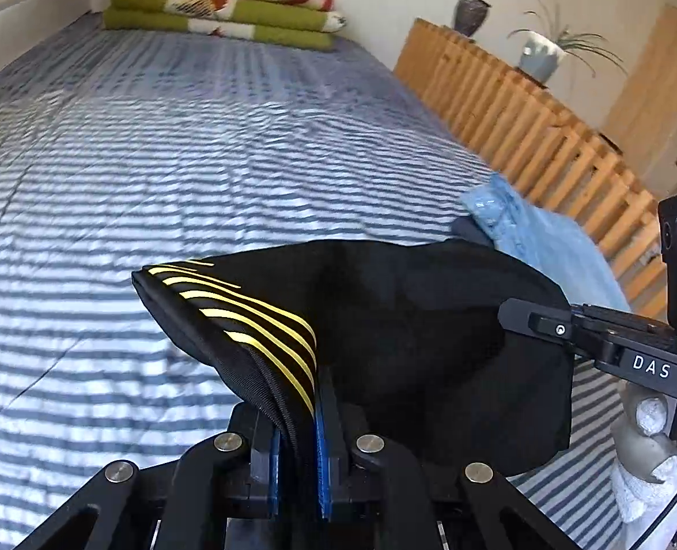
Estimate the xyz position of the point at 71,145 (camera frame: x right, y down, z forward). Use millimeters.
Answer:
(-421, -212, 409)

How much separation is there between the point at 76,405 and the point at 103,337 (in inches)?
2.88

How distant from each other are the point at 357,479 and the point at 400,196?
0.548 m

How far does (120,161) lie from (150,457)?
0.411 m

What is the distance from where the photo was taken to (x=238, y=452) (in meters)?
0.073

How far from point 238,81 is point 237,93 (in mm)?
84

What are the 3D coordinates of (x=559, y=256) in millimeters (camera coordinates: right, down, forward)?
(342, -28, 460)

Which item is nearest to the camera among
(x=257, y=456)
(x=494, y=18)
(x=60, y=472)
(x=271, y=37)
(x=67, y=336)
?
(x=257, y=456)

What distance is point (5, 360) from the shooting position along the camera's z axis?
0.208 metres

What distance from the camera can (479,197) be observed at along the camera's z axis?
1.756 ft

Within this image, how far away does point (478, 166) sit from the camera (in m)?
0.812

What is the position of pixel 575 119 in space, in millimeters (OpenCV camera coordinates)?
(576, -361, 630)

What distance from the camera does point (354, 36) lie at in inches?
65.57

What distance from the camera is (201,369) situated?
11.37 inches

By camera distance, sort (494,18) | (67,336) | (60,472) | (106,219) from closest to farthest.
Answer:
(60,472), (67,336), (106,219), (494,18)

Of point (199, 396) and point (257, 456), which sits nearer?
point (257, 456)

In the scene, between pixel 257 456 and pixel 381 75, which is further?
pixel 381 75

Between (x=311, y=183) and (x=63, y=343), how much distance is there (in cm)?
40.4

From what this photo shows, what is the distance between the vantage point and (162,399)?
0.845 feet

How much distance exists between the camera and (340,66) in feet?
3.422

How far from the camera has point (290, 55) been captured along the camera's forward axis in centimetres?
99.5

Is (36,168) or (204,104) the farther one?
(204,104)

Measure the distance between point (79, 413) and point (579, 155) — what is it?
0.964 metres
